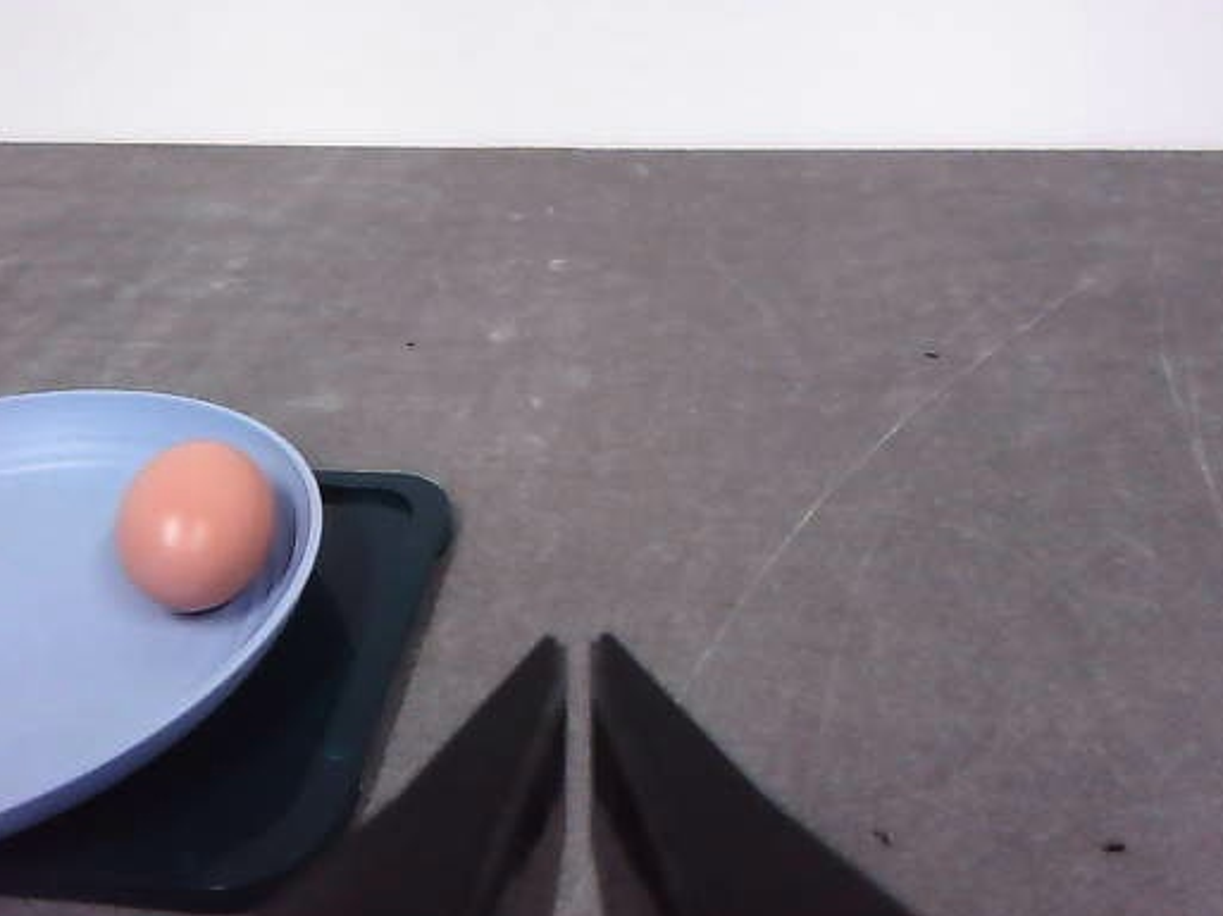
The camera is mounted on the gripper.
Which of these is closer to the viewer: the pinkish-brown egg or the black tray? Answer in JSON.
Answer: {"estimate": "black tray"}
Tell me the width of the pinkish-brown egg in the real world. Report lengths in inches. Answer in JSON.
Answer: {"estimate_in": 1.8}
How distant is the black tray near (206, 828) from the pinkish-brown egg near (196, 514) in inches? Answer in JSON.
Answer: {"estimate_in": 3.2}
